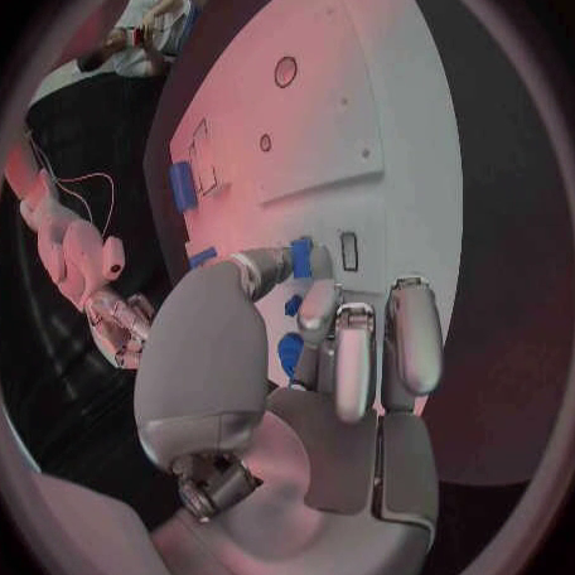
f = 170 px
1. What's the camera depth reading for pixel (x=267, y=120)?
Close to 0.121 m.
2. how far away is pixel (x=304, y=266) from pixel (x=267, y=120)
Close to 0.107 m.
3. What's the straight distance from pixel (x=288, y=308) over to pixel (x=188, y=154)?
About 0.242 m, straight-line.
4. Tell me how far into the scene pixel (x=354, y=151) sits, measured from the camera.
Looks like 0.093 m.
